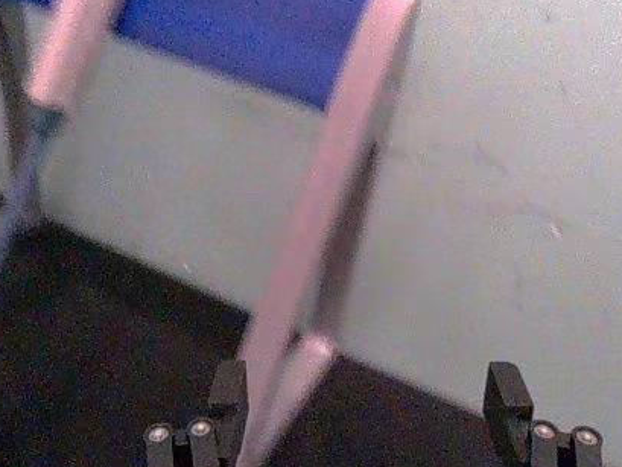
| measured depth of point (414, 437) | 16.0in |
| camera range to point (593, 262) | 15.6in |
| depth to point (380, 399) | 17.1in |
| point (601, 225) camera depth | 15.2in |
| point (418, 332) camera range | 17.8in |
